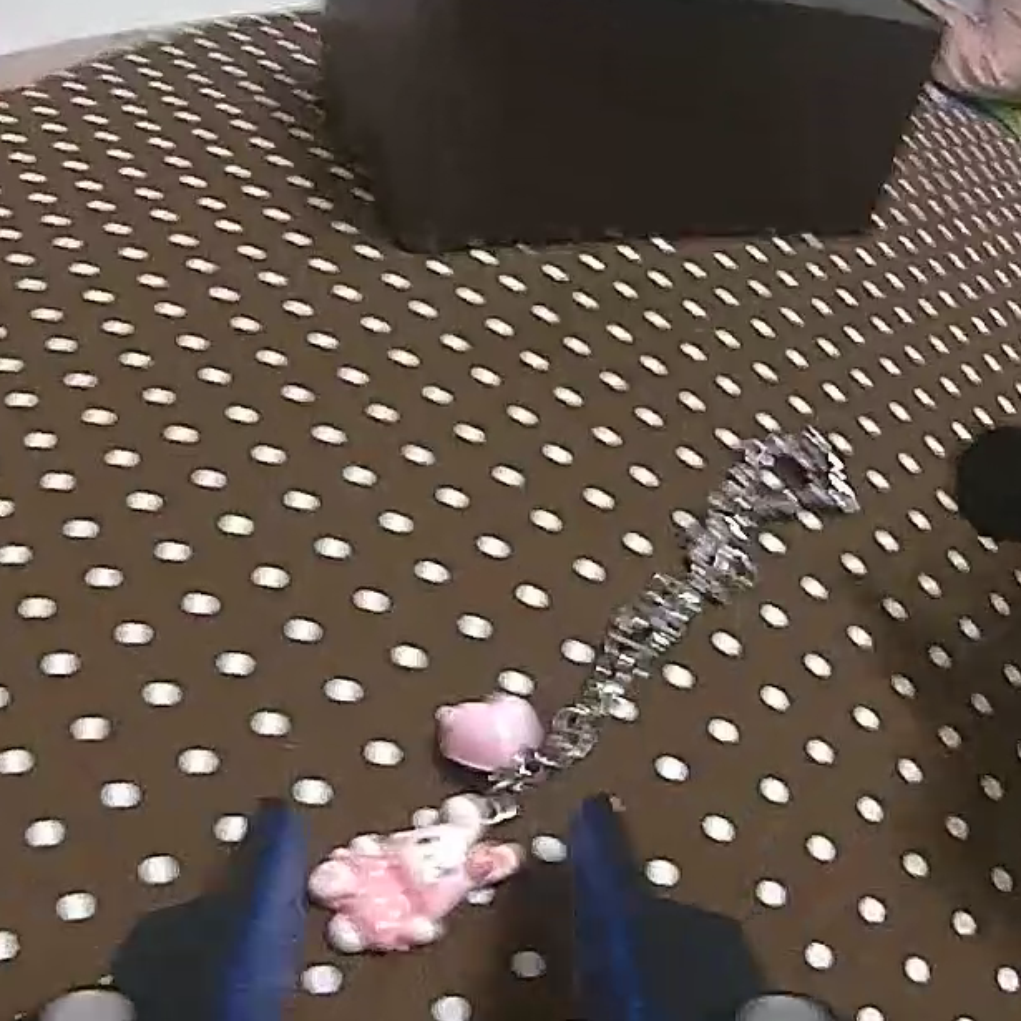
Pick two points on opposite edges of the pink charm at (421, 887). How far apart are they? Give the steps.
Actual span ≈ 1.4 cm
Edges: (397, 832), (441, 932)
Span in pixels = √((441 − 397)² + (932 − 832)²) = 109 px
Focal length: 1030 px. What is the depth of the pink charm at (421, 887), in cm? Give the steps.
Depth = focal length × actual span / span in pixels = 1030 × 1.4 / 109 = 13.2 cm
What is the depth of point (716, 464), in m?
0.19
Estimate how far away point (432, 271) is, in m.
0.22
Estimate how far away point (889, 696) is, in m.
0.16
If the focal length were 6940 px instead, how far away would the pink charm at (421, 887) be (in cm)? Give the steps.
Depth = focal length × actual span / span in pixels = 6940 × 1.4 / 109 = 89.1 cm
